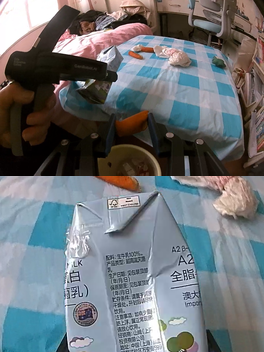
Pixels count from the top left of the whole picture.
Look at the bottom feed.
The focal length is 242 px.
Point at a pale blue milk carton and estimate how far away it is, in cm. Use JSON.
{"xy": [134, 332], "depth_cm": 9.9}
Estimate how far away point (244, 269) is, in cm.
22.8
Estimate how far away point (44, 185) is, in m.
0.22
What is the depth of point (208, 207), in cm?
26.8
